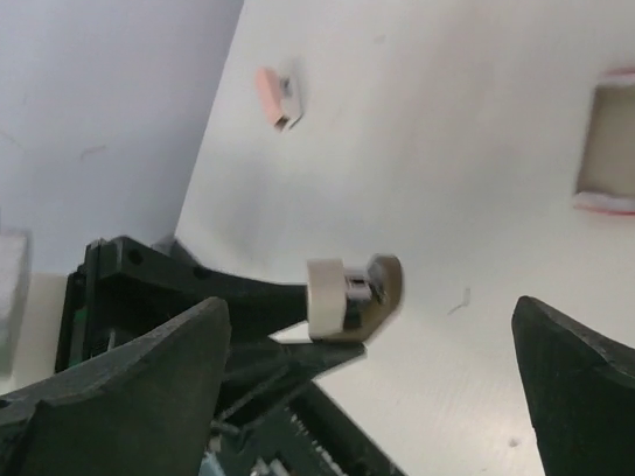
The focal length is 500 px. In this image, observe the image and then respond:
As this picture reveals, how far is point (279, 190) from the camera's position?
0.544 meters

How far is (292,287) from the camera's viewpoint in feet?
0.849

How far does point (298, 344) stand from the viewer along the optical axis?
0.797ft

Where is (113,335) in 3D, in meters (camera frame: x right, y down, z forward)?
(-0.083, 0.040, 0.216)

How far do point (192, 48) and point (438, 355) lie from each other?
0.598 m

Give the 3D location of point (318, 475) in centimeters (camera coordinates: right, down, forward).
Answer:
(0.1, 19.8, 41.5)

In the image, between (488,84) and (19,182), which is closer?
(488,84)

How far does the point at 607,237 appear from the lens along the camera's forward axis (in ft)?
0.842

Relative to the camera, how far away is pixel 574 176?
0.278 metres

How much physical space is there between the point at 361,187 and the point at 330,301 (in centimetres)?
23.6

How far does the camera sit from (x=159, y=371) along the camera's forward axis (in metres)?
0.103

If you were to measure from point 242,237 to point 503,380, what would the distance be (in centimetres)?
36.9

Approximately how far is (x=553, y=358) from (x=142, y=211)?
75.4 centimetres

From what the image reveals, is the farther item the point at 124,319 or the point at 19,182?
the point at 19,182

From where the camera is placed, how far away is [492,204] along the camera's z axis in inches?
12.69

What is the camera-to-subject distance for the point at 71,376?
0.094 m

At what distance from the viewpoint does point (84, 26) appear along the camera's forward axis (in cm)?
67.5

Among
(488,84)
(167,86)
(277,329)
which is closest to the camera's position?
(277,329)

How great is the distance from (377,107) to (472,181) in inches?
5.18

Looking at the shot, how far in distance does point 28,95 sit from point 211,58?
240 millimetres

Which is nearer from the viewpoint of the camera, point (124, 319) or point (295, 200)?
point (124, 319)

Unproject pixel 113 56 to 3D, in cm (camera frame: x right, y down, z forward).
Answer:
(-26.7, -24.0, 70.3)

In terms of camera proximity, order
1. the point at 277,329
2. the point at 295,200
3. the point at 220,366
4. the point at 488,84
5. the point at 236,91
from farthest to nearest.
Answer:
the point at 236,91 > the point at 295,200 > the point at 488,84 > the point at 277,329 > the point at 220,366
